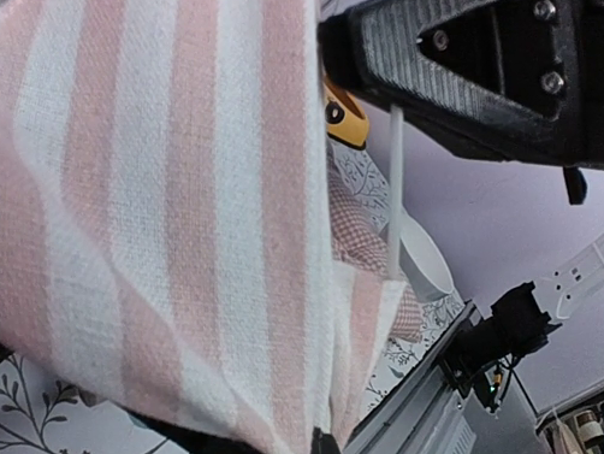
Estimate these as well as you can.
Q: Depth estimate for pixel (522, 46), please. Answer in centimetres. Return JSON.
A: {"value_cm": 10}
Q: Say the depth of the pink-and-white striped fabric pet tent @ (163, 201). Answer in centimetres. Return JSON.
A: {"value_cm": 6}
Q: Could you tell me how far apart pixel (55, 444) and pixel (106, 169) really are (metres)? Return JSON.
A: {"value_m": 0.16}
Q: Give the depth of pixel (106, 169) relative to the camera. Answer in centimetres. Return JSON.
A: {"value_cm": 6}
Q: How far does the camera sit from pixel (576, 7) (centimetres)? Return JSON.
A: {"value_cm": 9}
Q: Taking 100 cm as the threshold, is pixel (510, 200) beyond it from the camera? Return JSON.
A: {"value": false}
